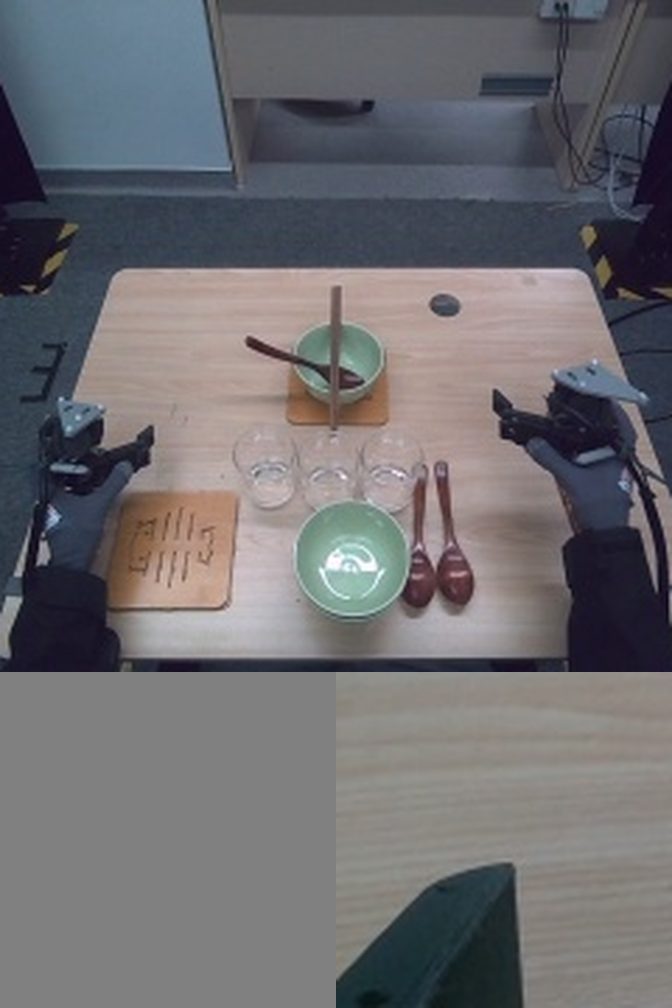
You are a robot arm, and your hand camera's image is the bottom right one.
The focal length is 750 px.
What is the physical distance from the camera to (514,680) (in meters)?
0.210

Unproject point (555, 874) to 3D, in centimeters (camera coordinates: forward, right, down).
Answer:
(16.7, 1.2, 0.8)

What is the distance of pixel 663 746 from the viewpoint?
0.614ft

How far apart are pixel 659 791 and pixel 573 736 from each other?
29 mm

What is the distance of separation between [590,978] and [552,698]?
8.5cm

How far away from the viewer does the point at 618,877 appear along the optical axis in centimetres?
16.4

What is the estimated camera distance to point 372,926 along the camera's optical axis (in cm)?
16.6

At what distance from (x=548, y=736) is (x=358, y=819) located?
50mm

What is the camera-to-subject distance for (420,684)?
0.702 feet

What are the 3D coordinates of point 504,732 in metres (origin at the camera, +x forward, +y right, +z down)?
(0.198, 0.001, -0.027)

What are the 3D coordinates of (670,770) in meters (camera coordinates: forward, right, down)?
(0.182, 0.041, -0.017)

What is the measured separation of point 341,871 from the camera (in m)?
0.177

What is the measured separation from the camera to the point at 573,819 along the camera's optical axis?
0.176 metres

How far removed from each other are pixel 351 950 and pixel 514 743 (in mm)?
66

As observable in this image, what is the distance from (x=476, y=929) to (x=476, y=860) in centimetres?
8.8

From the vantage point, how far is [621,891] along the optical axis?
162 millimetres

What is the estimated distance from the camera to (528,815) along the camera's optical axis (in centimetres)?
17.9
